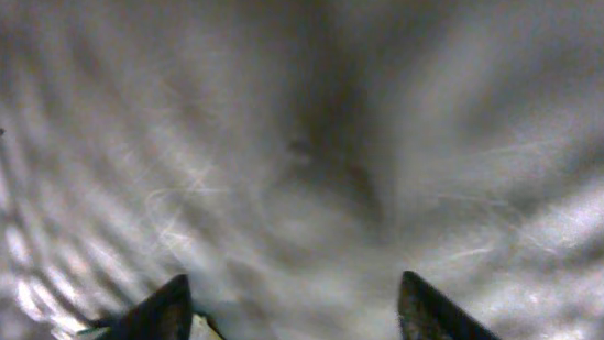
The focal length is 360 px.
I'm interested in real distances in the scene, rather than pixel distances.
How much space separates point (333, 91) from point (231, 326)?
10.6 centimetres

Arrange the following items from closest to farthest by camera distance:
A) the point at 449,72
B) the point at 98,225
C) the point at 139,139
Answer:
the point at 449,72 < the point at 139,139 < the point at 98,225

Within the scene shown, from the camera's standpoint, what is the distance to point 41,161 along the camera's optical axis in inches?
4.41

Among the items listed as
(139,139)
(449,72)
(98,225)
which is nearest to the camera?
(449,72)

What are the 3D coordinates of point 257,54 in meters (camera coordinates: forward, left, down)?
(0.079, 0.010, -0.026)

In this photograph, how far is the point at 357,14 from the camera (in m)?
0.071

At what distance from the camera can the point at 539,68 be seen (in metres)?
0.069

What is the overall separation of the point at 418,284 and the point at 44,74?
110mm

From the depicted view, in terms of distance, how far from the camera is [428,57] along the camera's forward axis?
73mm

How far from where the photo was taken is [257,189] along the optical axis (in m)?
0.101

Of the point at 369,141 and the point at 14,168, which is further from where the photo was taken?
the point at 14,168

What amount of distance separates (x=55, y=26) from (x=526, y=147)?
0.373 feet

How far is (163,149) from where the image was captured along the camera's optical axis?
9.9cm

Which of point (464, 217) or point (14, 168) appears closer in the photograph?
point (464, 217)

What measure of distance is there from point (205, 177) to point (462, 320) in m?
0.073

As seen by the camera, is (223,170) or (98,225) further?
(98,225)

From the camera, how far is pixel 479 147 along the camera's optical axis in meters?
0.081

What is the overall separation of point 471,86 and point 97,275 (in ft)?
0.483

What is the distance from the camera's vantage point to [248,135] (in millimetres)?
92

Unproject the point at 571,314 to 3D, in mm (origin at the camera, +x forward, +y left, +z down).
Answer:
(102, -77, 41)

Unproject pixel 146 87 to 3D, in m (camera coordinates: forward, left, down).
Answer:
(0.089, 0.039, -0.021)

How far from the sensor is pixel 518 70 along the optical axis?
2.77 inches
